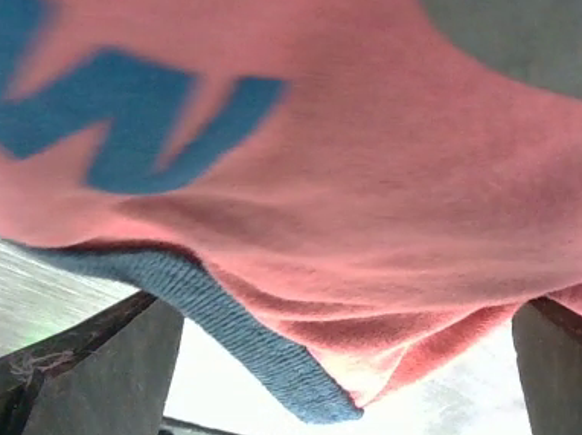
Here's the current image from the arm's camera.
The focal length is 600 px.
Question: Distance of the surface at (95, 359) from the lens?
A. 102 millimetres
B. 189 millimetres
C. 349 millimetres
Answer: A. 102 millimetres

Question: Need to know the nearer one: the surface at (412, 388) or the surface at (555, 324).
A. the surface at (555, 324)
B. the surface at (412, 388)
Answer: A. the surface at (555, 324)

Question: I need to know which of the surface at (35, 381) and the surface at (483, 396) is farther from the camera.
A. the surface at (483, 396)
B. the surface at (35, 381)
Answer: A. the surface at (483, 396)

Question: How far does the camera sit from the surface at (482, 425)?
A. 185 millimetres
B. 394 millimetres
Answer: B. 394 millimetres

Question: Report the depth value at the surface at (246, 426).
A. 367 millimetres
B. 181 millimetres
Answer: A. 367 millimetres

